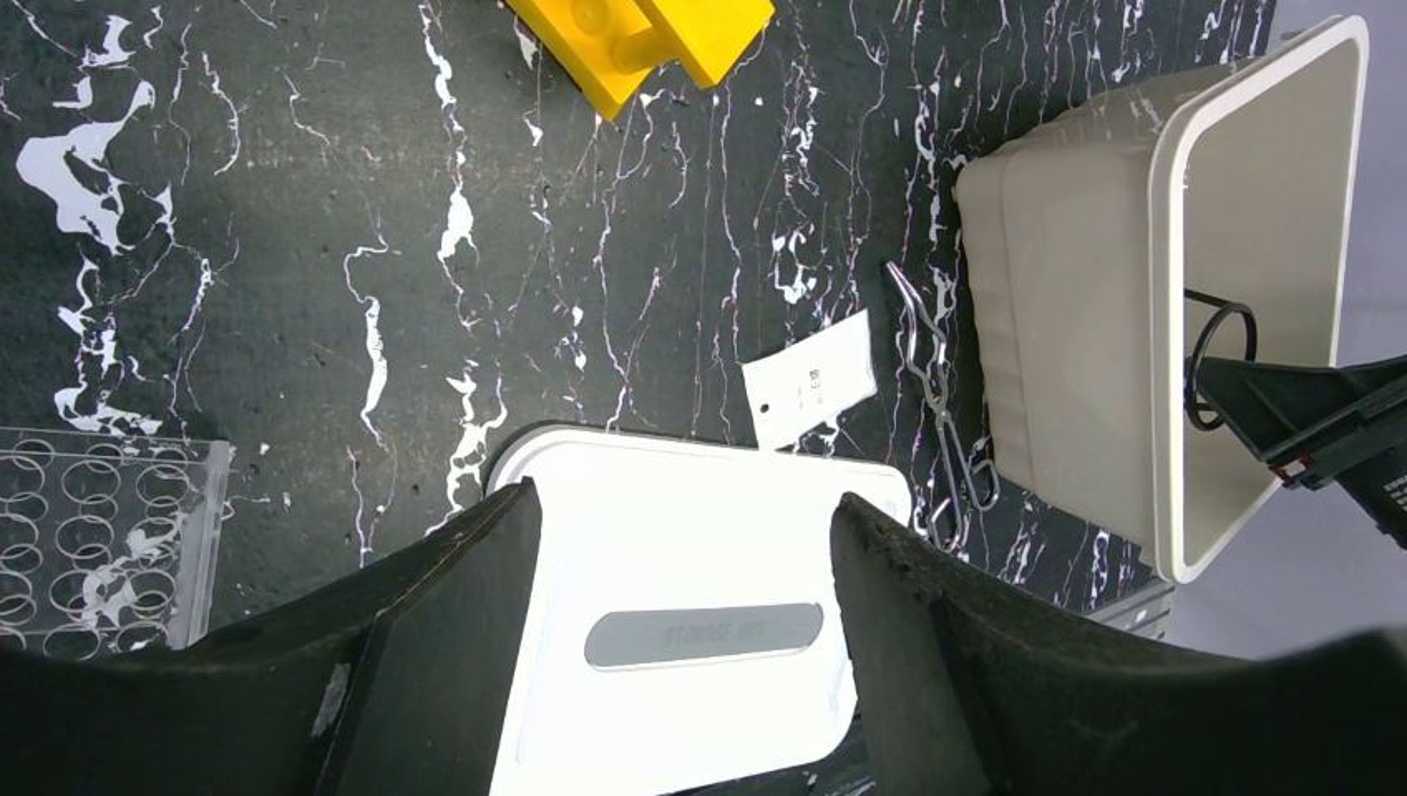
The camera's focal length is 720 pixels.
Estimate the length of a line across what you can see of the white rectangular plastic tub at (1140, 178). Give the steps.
True size ≈ 25.3 cm
Edge pixels: (968, 267), (1337, 307)
Size in pixels = √((1337 − 968)² + (307 − 267)²) = 371 px
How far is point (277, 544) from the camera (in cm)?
29.5
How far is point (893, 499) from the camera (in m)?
0.479
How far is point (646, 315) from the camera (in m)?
0.362
